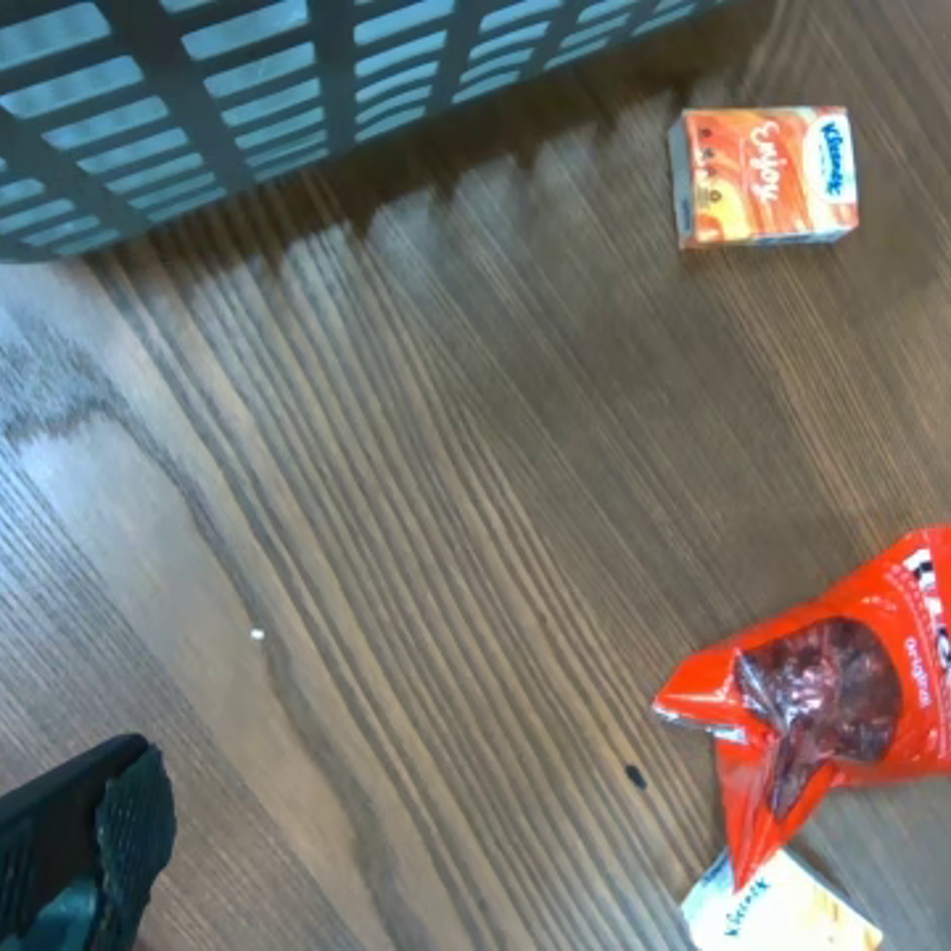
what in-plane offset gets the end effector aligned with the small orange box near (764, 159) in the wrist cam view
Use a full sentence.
In its own frame, the gripper should go toward the small orange box by 2.6 in to the right and 1.4 in up.

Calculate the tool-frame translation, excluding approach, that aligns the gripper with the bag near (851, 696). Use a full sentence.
In the gripper's own frame, pointing the fingers straight at the bag near (851, 696) calls for a shift of 4.0 in to the right and 6.1 in down.

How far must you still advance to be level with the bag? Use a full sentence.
Along the gripper's pointing direction, the bag lies ahead of the fingertips by 7.7 in.

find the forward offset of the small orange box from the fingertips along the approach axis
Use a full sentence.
To be level with the small orange box, the gripper must still advance 11.7 in.

